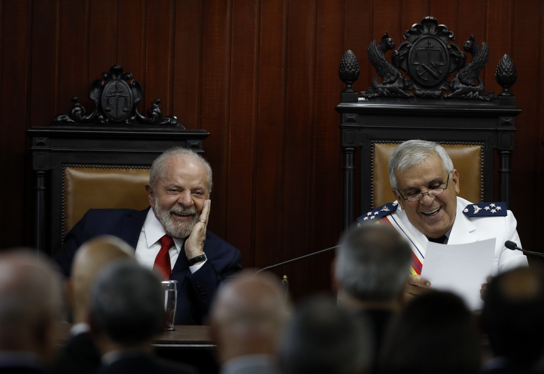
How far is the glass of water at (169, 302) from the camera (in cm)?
1156.6
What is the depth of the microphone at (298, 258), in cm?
1199.4
